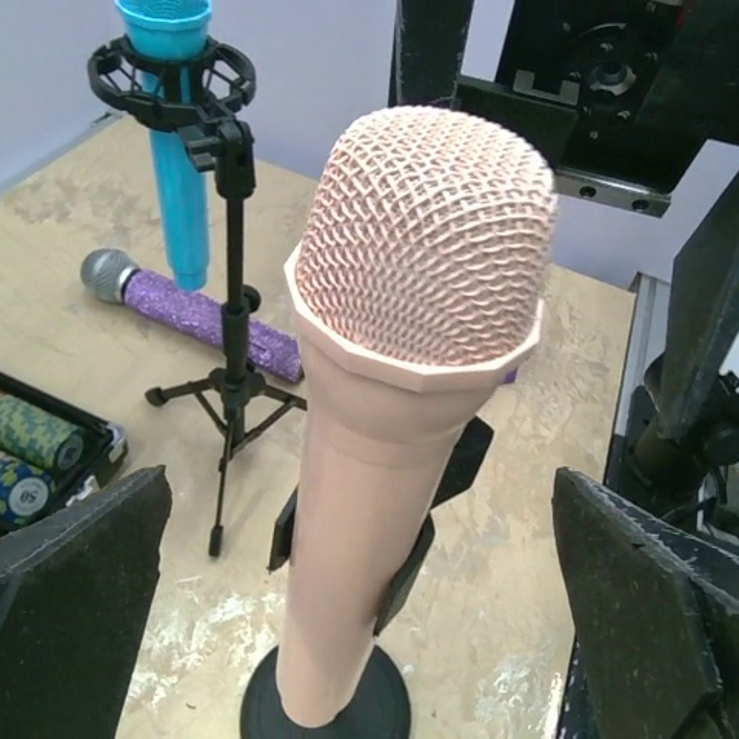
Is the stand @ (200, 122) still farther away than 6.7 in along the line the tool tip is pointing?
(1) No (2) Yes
(2)
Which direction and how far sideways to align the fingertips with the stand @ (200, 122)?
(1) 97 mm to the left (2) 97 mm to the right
(1)
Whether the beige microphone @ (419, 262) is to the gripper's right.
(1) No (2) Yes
(2)
